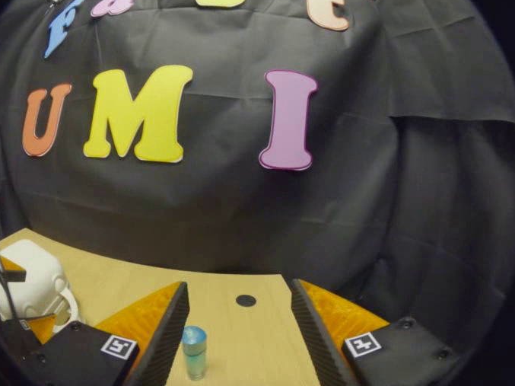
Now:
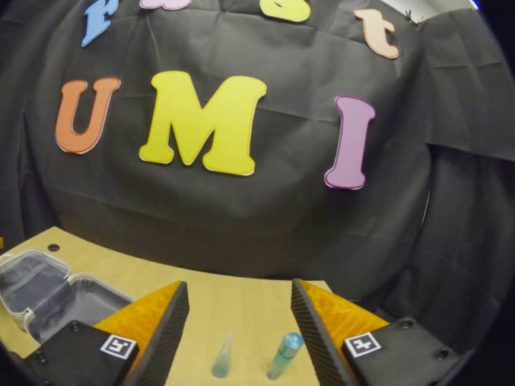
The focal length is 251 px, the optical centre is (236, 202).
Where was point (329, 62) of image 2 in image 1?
[265, 40]
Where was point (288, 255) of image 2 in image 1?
[233, 246]
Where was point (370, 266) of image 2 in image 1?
[334, 255]
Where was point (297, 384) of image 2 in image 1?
[224, 385]
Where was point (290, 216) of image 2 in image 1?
[232, 203]
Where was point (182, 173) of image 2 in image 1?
[120, 166]
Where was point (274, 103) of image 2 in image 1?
[203, 87]
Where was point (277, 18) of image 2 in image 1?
[211, 6]
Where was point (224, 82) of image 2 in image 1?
[153, 73]
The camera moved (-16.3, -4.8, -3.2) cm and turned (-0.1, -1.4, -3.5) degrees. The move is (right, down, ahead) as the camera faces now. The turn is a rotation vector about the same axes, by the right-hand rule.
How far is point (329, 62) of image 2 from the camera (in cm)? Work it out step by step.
Match in image 1: (265, 40)
Lens distortion: too large to triangulate
Depth ≈ 65.8 cm
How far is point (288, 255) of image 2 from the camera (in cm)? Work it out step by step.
Match in image 1: (233, 246)
Lens distortion: too large to triangulate
Depth ≈ 81.4 cm
